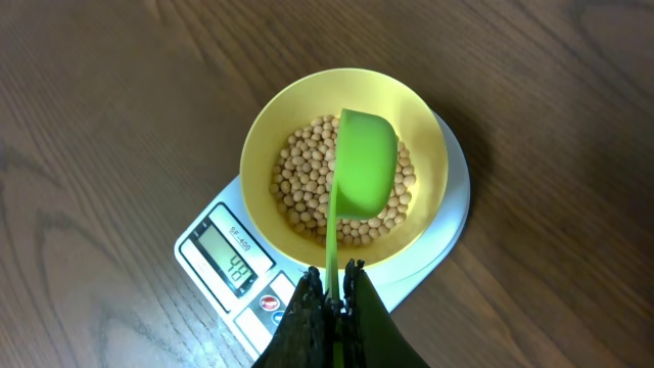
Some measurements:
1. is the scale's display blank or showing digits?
The display is showing digits.
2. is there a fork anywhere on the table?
No, no fork visible.
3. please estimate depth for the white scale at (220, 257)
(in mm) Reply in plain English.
257 mm.
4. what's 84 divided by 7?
84 divided by 7 is 12.
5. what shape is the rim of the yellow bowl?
The rim is round.
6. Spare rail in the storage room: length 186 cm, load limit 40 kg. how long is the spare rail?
The spare rail is 186 cm long.
